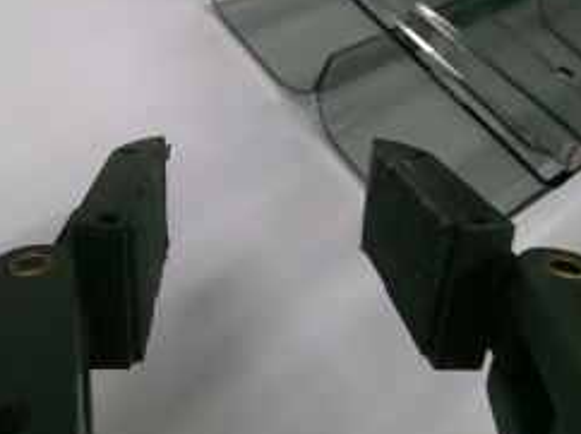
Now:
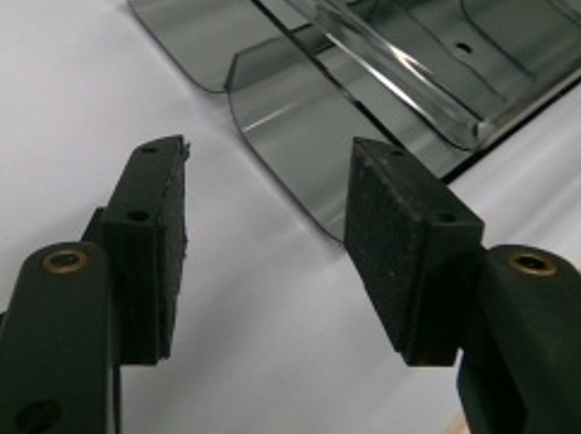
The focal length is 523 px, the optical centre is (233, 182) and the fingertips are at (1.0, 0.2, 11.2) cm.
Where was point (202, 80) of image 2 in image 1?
[290, 80]
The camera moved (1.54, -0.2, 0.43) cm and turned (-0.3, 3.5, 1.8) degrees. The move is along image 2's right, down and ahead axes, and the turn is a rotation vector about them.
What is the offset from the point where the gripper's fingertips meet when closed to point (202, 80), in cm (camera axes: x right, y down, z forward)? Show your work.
Same point in image 1: (290, 80)
Lens distortion: small
With the camera's turn undone = (290, 80) rotated by (0.3, -3.5, -1.8) degrees = (255, 76)
Shift in x = 255 - 202 = 53 px
Pixels from centre = 255 - 233 = 22 px
Depth = (focal length × move right - pixels from centre × move ahead) / shift = (523 × 1.54 - 22 × 0.43) / 53 = (805.42 - 9.46) / 53 = 795.96 / 53 = 15.0 cm
Right of the camera = (x - centre x) × depth / focal length = (202 - 233) × 15.0 / 523 = -0.9 cm
Down from the camera = (y - centre y) × depth / focal length = (80 - 182) × 15.0 / 523 = -2.9 cm
From the fingertips = (right, down, depth) - fingertips = (-0.9, -2.9, 15.0) - (1.0, 0.2, 11.2) = (-1.9, -3.1, 3.8) cm
Between the fingers? no
